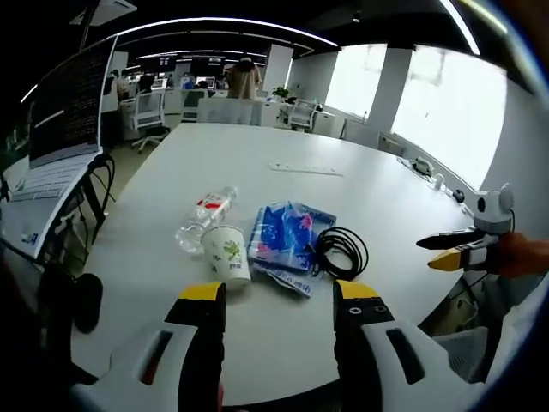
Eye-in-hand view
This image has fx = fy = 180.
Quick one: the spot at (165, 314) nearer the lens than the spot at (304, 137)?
Yes

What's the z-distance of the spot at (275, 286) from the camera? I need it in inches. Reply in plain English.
10.3 in.

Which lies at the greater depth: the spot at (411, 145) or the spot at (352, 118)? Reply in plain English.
My answer is the spot at (352, 118).

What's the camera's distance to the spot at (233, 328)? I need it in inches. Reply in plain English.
Depth: 7.6 in.

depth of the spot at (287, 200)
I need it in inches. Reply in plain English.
18.1 in.

